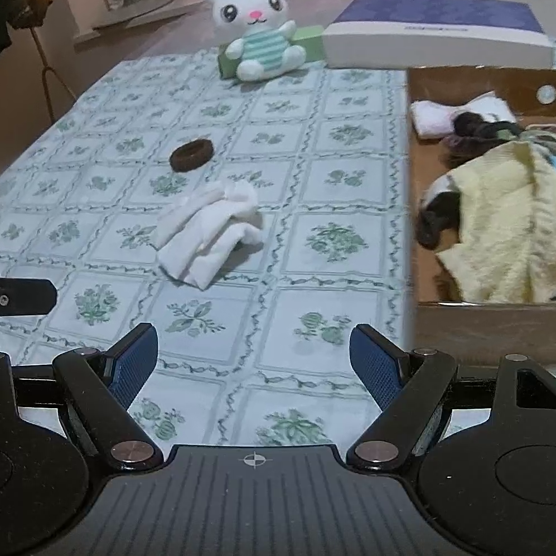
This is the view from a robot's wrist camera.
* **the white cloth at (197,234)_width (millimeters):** 106
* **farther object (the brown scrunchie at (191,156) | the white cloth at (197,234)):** brown scrunchie
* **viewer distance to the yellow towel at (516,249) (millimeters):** 239
